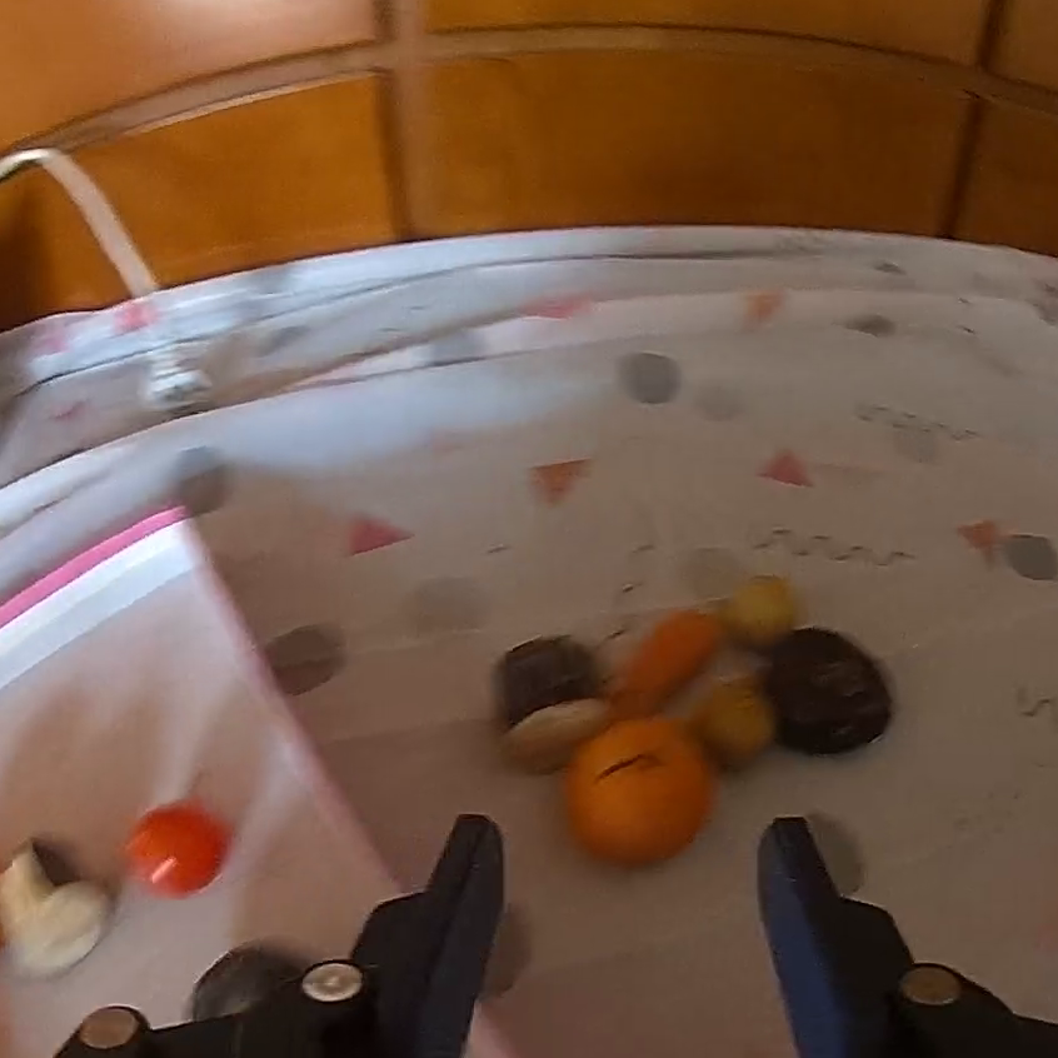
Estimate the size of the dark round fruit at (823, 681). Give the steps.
Real span ≈ 4.4 cm
Edges: (808, 627), (844, 754)
Span in the image = √((844 - 808)² + (754 - 627)²) = 132 px
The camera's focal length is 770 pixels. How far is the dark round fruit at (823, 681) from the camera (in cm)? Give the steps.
Depth = focal length × real span / span in the image = 770 × 4.4 / 132 = 25.7 cm
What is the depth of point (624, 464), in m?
0.337
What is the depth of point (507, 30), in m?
0.338
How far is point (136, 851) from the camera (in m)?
0.181
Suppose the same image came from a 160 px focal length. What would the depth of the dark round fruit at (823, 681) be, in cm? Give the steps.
Depth = focal length × real span / span in the image = 160 × 4.4 / 132 = 5.3 cm
